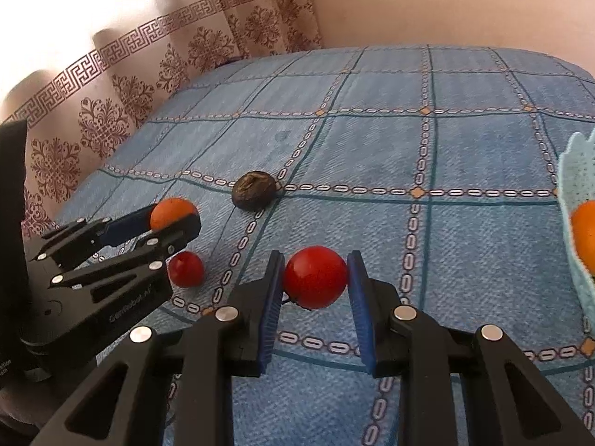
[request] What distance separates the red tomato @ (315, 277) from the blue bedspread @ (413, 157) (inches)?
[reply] 6.8
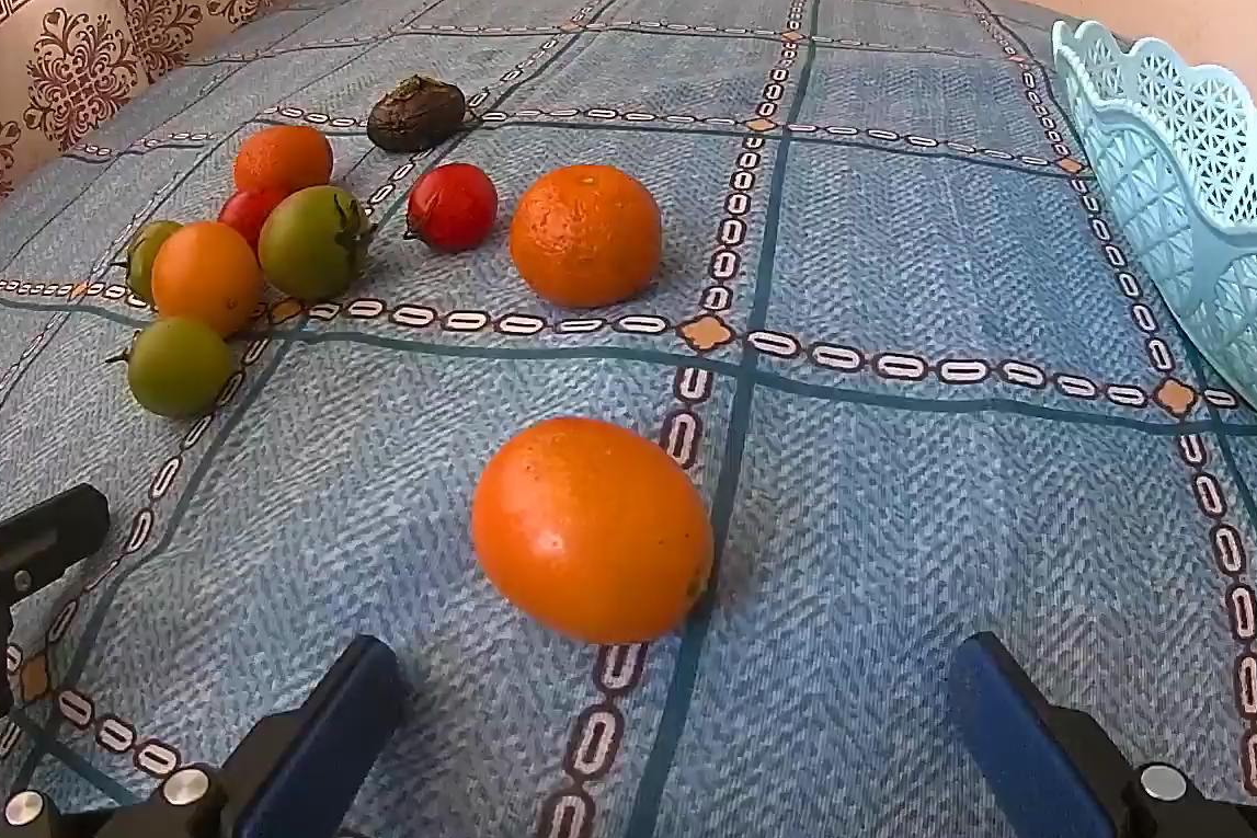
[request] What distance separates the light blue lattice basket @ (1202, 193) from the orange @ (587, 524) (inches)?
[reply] 5.1
